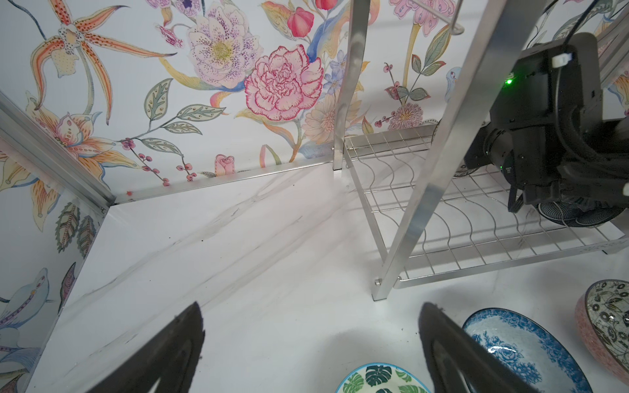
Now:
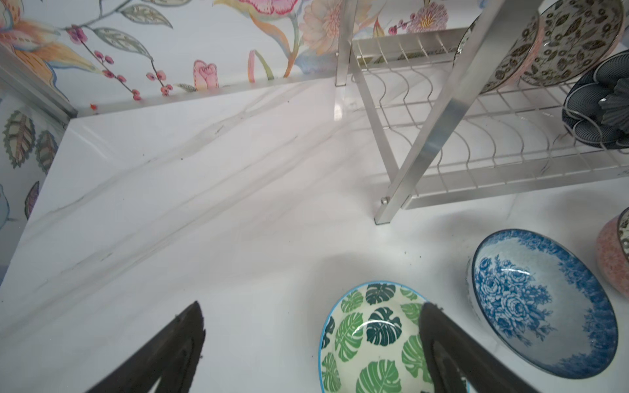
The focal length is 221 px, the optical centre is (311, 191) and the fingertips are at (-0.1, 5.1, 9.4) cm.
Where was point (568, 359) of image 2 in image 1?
out of view
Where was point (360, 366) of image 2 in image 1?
out of view
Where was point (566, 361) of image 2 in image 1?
out of view
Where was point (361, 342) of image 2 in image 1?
out of view
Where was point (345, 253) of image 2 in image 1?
[348, 331]
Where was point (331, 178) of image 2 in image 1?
[332, 256]
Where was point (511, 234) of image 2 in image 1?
[492, 313]
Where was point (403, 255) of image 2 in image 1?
[400, 332]
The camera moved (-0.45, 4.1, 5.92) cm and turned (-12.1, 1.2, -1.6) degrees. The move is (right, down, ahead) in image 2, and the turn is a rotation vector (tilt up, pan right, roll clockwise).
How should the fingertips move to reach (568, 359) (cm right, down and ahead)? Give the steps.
Same point in image 1: out of view, so can't triangulate
Depth by eye ≈ 19.5 cm
Right of the camera ≈ 22.6 cm
Down from the camera ≈ 13.9 cm
Offset = (right, down, depth) − fingertips = (22.6, 13.9, 19.5) − (-0.1, 5.1, 9.4) = (22.7, 8.8, 10.1) cm
Between the fingers? no
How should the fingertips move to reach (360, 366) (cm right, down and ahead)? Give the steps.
Same point in image 1: out of view, so can't triangulate
Depth by eye ≈ 22.3 cm
Right of the camera ≈ 5.0 cm
Down from the camera ≈ 16.6 cm
Offset = (right, down, depth) − fingertips = (5.0, 16.6, 22.3) − (-0.1, 5.1, 9.4) = (5.1, 11.5, 12.9) cm
Between the fingers? no
